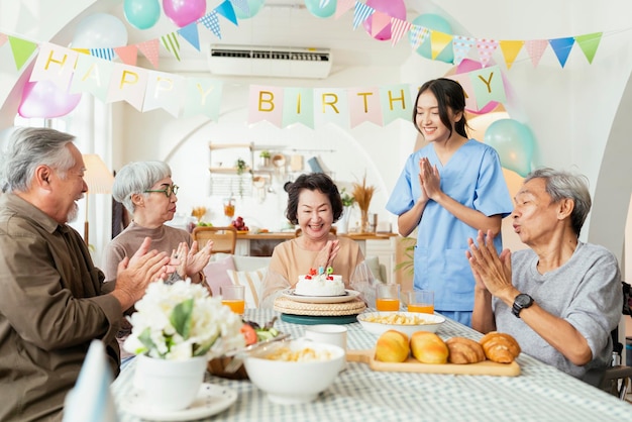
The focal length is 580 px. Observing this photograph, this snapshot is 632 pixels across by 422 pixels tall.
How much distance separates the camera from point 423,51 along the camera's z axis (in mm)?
3471

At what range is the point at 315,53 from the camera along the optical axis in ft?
21.7

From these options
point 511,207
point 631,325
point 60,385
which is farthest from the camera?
point 631,325

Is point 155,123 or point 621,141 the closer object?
point 621,141

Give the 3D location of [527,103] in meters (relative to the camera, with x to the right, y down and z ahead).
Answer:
(1.32, -0.67, 3.63)

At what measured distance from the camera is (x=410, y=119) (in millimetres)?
3588

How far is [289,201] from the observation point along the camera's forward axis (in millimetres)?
2500

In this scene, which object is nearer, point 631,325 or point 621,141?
point 621,141

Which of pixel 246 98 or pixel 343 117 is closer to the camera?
pixel 343 117

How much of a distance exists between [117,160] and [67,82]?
4.01 meters

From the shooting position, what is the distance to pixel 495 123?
393cm

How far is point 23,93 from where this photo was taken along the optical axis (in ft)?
10.9

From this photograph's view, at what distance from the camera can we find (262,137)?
745 centimetres

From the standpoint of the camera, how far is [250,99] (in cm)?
344

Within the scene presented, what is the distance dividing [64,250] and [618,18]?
9.94ft

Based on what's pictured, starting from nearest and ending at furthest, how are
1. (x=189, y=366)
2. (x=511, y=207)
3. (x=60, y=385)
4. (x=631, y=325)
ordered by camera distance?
1. (x=189, y=366)
2. (x=60, y=385)
3. (x=511, y=207)
4. (x=631, y=325)

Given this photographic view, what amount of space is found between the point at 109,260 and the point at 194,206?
5.26 metres

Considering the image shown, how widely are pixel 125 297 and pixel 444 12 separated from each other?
290 cm

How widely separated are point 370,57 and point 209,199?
2.65 metres

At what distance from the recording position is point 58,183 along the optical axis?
60.7 inches

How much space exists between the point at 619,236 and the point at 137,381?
3.26 metres

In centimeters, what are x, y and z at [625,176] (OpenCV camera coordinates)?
(179, -20, 337)

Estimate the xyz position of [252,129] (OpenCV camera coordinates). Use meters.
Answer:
(-0.80, -1.04, 7.44)
